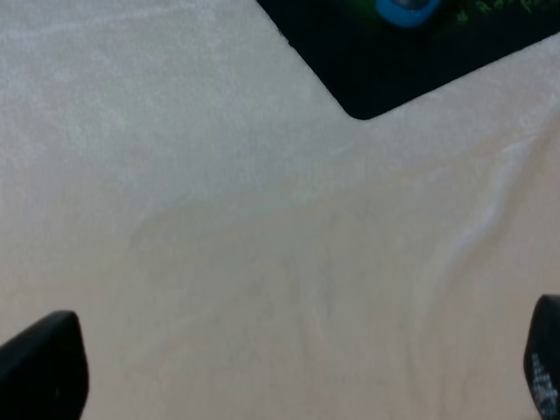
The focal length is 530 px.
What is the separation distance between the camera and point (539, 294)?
373mm

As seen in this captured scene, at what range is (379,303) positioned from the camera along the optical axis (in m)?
0.365

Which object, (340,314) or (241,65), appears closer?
(340,314)

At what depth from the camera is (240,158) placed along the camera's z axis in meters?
0.423

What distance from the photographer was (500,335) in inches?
4.24

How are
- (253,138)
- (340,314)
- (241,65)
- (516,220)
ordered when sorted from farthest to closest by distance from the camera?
(241,65) → (253,138) → (516,220) → (340,314)

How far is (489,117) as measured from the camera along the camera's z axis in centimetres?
45.1

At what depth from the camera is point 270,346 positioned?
1.142 ft

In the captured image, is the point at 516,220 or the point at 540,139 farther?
the point at 540,139

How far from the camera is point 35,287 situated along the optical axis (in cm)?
36.5

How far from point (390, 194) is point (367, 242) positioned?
0.155ft

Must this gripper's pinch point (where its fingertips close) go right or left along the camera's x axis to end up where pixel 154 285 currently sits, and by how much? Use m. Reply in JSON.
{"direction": "left", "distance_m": 0.093}

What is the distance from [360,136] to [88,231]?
0.734 ft

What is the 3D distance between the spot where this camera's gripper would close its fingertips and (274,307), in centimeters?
24.0

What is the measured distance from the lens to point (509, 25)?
1.667 ft

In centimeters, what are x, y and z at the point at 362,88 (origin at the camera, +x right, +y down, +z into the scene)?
(6.8, -10.9, 46.4)

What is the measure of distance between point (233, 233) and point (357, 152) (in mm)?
123

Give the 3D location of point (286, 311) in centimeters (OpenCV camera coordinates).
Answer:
(0.1, 6.7, 36.0)

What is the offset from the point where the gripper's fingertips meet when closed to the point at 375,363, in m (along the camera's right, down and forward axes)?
(0.055, 0.067, 0.221)

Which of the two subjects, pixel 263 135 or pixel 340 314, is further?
pixel 263 135

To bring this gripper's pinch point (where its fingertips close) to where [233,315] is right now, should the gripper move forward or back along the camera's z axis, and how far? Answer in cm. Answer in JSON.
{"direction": "forward", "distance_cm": 23.4}

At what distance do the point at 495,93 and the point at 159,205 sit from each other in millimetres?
302

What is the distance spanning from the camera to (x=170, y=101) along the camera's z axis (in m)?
0.452

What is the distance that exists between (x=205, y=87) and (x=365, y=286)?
8.78 inches

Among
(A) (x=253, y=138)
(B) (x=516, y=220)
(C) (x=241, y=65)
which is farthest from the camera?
(C) (x=241, y=65)

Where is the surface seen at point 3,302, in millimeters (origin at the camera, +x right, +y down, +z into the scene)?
(-188, 59, 359)

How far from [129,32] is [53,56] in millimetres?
69
